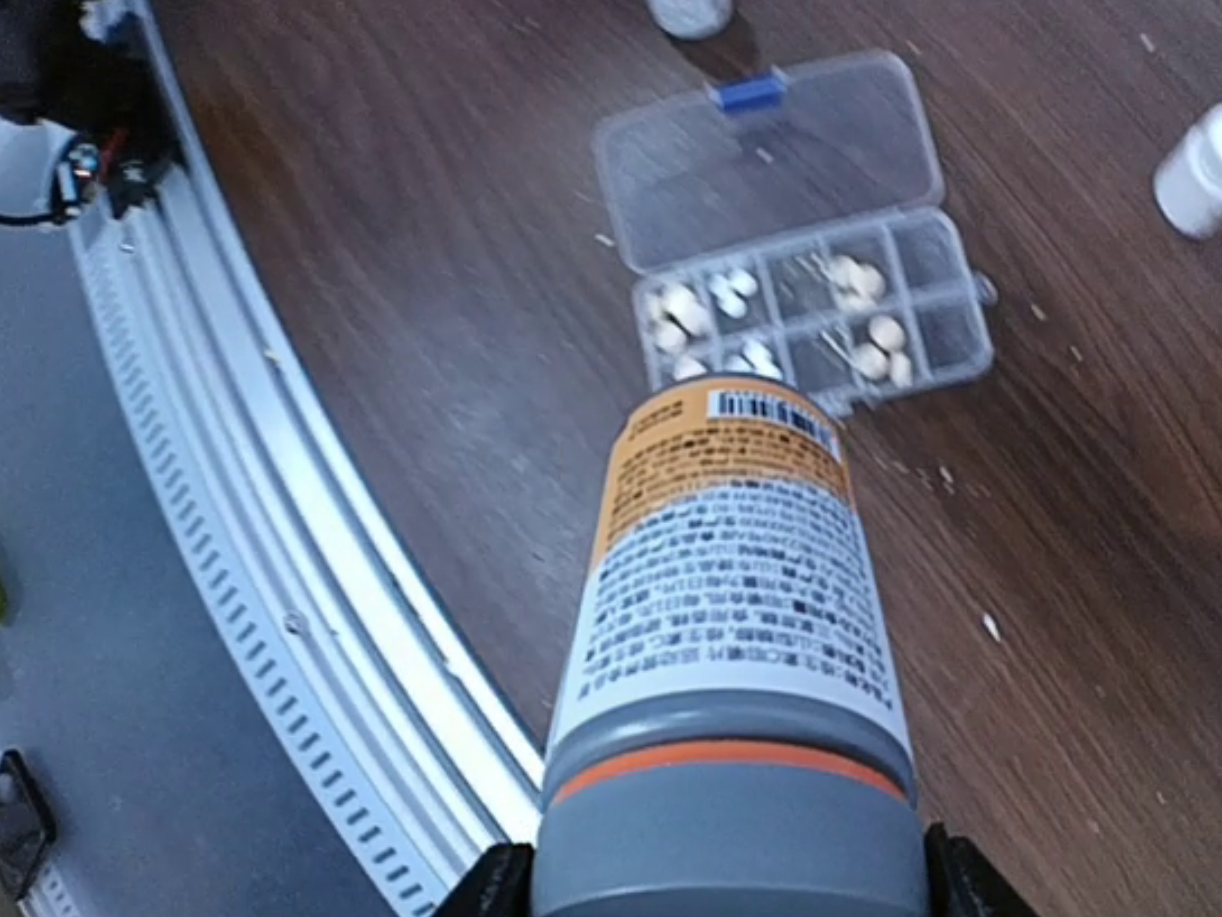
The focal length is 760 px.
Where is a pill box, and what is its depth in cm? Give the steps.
Pixel: (799, 167)
Endpoints: (635, 287), (940, 211)
Size in the image = √((940 − 635)² + (287 − 211)²) = 314 px
Physical size ≈ 12.8 cm
Distance from the camera = focal length × physical size ÷ size in the image = 760 × 12.8 ÷ 314 = 31.0 cm
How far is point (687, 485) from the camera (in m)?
0.117
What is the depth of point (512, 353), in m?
0.317
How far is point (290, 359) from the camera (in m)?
0.339
